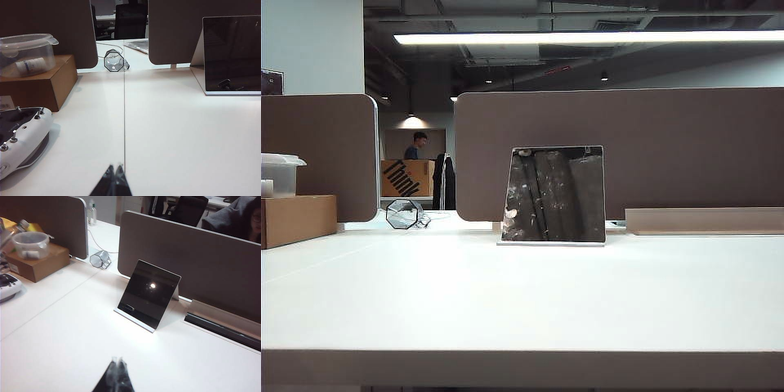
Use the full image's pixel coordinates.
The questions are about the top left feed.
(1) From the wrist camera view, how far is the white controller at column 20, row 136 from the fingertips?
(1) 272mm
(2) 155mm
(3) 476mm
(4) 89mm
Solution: (1) 272mm
